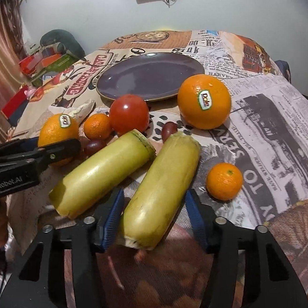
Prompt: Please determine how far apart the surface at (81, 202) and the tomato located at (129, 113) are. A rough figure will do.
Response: 10cm

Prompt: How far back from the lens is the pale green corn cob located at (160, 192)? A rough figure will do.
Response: 10cm

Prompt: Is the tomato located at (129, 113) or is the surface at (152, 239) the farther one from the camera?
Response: the tomato located at (129, 113)

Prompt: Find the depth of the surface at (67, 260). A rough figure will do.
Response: 9cm

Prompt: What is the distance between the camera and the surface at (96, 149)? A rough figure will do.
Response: 15cm

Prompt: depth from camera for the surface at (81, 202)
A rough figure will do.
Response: 11cm

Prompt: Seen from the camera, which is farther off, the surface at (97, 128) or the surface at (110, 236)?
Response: the surface at (97, 128)

